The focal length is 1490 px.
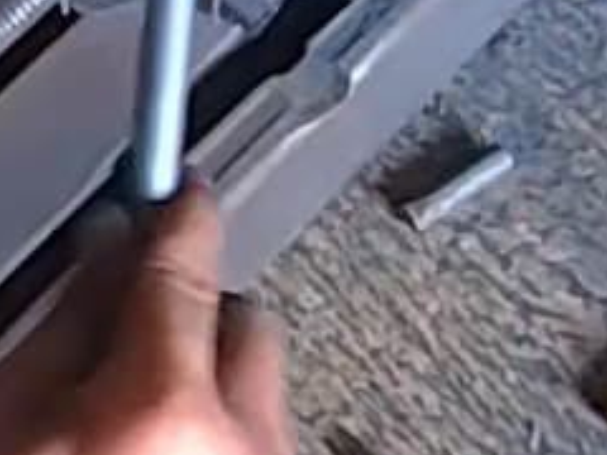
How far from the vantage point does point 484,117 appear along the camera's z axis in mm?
573

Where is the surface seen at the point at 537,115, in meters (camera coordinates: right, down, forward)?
(0.089, -0.043, 0.575)

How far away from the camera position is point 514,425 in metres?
0.54

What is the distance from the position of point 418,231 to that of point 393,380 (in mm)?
56

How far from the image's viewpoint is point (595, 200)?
0.57 metres

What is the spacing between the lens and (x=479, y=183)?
1.822 feet

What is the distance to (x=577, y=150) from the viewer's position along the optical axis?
0.57 metres

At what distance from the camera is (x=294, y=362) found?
1.785 feet

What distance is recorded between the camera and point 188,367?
0.31m

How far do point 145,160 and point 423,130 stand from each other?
9.59 inches

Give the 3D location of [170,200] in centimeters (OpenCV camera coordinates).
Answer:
(-3.0, -0.6, 33.9)

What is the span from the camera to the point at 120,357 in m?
0.31

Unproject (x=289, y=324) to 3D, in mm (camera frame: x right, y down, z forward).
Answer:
(-5, 36, 548)

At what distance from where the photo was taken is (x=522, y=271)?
55.6cm
